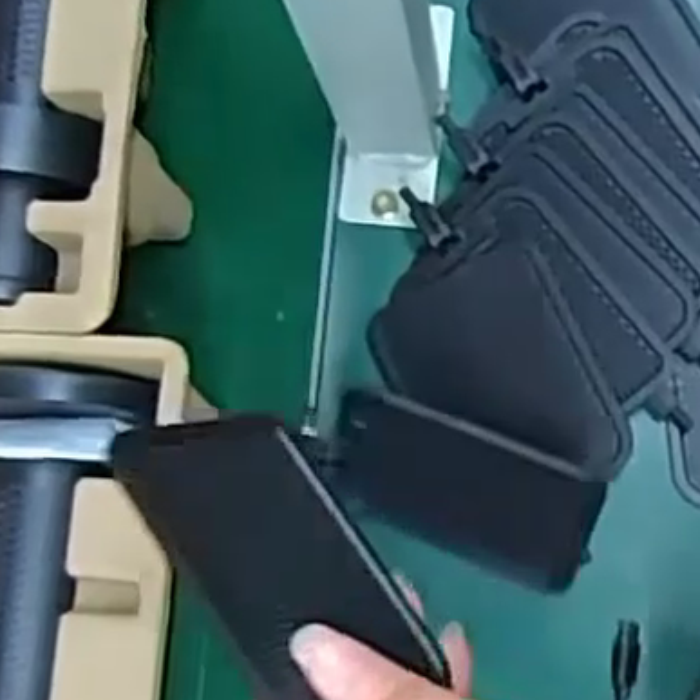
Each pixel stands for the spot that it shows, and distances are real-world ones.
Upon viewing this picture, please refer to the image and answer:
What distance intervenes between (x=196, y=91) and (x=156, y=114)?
2.2 cm

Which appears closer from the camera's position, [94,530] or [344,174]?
[94,530]

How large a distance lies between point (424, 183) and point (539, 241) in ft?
0.203

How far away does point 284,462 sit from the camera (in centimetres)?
37.2

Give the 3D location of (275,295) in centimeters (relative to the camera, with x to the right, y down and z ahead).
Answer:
(-3.3, -2.4, 55.1)

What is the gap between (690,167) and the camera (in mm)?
484

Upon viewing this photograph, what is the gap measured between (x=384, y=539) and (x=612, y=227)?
0.154 meters

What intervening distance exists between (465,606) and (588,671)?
5.3 cm

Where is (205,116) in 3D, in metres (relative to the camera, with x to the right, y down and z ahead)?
(-0.065, -0.105, 0.559)

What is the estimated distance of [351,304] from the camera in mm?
514

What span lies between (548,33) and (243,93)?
0.145 meters

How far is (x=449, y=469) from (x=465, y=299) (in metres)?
0.081

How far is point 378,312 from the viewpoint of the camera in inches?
20.20

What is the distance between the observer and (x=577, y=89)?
0.490m

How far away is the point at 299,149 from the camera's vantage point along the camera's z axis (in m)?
0.573

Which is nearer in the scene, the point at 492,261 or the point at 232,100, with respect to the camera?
the point at 492,261

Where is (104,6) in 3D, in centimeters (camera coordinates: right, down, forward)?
(-8.7, -12.3, 44.1)

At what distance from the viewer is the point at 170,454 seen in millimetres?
333

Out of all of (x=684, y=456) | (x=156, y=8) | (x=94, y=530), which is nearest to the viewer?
(x=94, y=530)

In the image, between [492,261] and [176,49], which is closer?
[492,261]

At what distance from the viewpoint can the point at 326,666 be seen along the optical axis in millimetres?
307

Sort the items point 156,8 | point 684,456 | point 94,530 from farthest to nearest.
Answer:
1. point 156,8
2. point 684,456
3. point 94,530

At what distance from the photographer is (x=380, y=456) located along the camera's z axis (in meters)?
0.459
